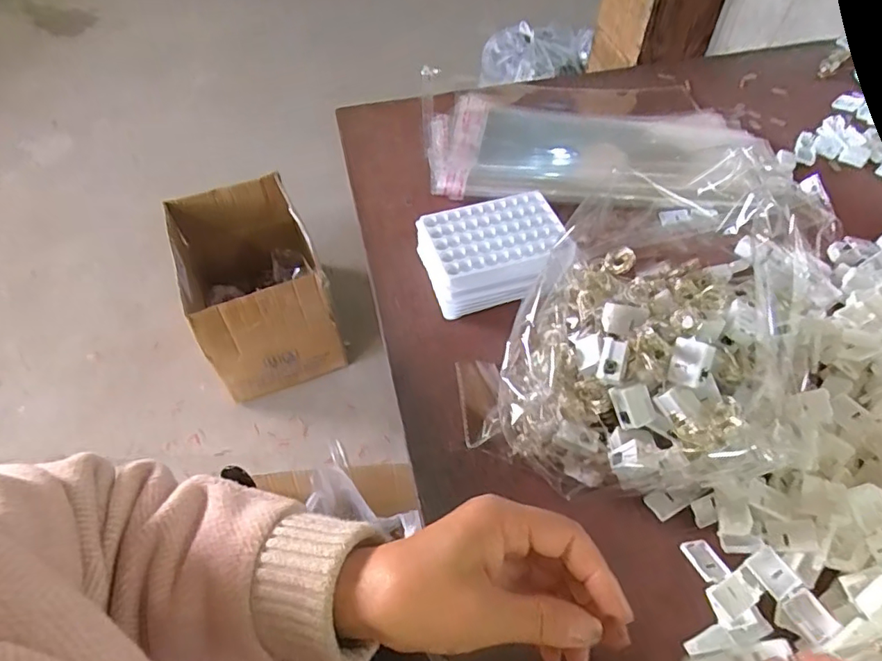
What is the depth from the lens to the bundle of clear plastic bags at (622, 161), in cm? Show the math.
Edge pixels: (428, 139), (775, 164)
Real size parallel to the image plane ≈ 39.2 cm
Size in the image = √((775 - 428)² + (164 - 139)²) = 348 px
Focal length ≈ 540 px
Depth = focal length × real size / size in the image = 540 × 39.2 / 348 = 60.8 cm
